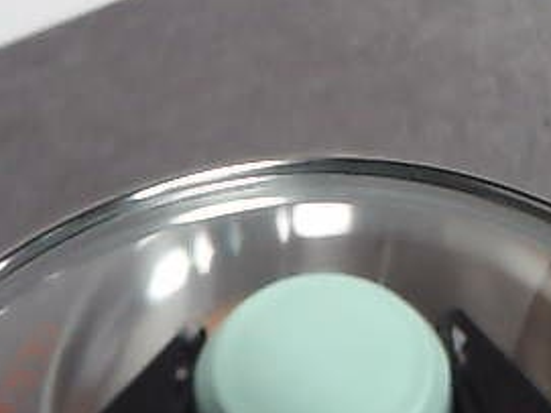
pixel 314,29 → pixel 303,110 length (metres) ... 0.09
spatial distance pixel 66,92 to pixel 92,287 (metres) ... 0.40
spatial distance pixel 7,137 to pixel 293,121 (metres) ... 0.16
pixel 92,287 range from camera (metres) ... 0.18
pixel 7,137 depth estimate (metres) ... 0.53
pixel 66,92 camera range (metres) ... 0.56
